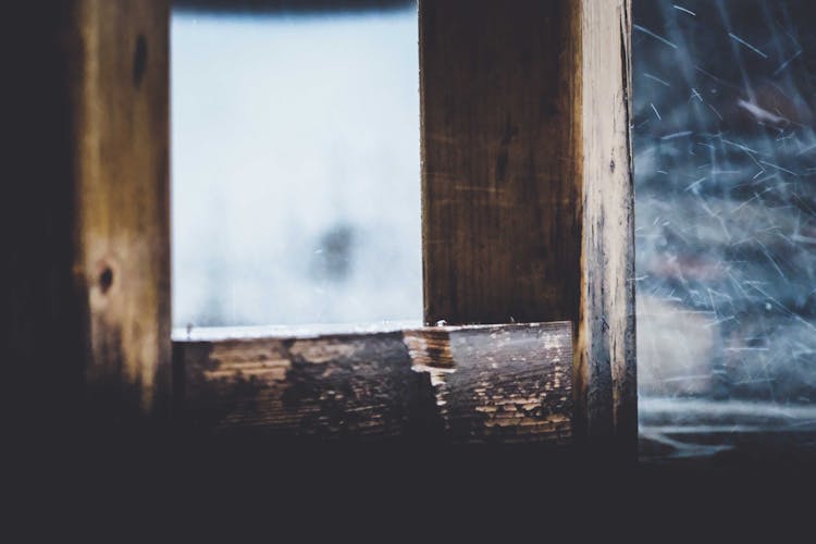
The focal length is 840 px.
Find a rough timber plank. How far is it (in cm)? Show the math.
Position in the image: (387, 385)
Opposite edges: (185, 385), (567, 385)
Span in the image = 567 - 185 = 382 px
Actual span ~ 38.0 cm
Depth = focal length * actual span / span in the image = 840 * 38.0 / 382 = 83.6 cm
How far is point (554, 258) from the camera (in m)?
0.944
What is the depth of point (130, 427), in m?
0.728
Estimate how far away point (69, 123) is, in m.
0.714
